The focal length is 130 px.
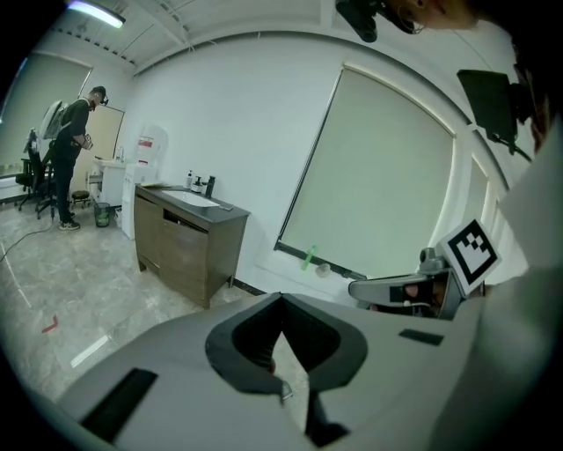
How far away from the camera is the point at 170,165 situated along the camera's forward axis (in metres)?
1.050

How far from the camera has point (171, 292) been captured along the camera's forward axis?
2.645 feet

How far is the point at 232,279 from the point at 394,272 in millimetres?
1531

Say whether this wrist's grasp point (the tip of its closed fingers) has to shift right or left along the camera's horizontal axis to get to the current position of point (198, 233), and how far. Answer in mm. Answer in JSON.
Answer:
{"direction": "left", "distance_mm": 408}

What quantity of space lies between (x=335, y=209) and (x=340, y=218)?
8.5cm

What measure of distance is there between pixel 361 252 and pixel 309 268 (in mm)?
484

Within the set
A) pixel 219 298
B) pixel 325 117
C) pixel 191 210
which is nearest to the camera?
pixel 191 210

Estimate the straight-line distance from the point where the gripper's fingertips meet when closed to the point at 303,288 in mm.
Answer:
1098

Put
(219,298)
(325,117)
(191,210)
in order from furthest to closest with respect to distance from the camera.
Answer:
(219,298), (325,117), (191,210)

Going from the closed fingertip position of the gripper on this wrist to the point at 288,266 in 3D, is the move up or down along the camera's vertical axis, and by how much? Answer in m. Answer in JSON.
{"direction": "down", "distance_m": 0.274}

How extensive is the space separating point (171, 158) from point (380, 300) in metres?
1.703

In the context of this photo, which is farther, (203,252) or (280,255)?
(280,255)

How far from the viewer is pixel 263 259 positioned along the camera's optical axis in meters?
1.075

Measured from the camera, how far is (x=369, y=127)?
805 millimetres

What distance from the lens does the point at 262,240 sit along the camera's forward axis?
103.9 centimetres

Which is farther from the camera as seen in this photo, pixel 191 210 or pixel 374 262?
pixel 374 262

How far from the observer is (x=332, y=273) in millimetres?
1116

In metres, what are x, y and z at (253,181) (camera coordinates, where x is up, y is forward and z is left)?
(0.339, 0.950, 0.189)

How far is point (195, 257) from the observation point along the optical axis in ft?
2.069

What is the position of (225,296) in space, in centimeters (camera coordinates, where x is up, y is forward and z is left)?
(-61.1, 103.1, 46.6)

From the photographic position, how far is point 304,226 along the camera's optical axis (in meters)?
1.077

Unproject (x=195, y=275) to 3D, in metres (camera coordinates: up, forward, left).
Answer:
(-0.279, 0.659, 0.476)

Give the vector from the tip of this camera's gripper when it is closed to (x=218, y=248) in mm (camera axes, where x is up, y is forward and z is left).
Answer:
(-73, 589, 347)

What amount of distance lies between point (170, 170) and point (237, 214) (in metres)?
0.988

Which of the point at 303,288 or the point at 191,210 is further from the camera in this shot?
the point at 303,288

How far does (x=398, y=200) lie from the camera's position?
2.840 feet

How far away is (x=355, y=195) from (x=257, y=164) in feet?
2.616
